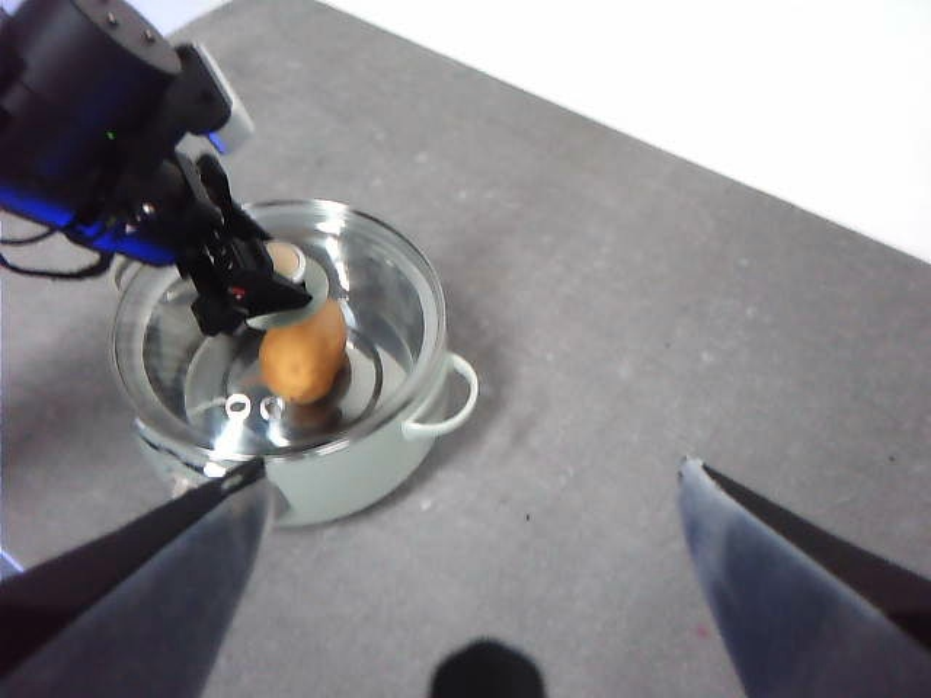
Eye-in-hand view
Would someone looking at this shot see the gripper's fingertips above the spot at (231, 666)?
Yes.
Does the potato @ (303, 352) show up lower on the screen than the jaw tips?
No.
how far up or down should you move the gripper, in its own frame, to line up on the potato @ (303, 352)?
Move 11.7 centimetres down.
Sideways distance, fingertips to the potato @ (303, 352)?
13.4 centimetres left, roughly.
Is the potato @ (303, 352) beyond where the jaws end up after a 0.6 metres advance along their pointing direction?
No
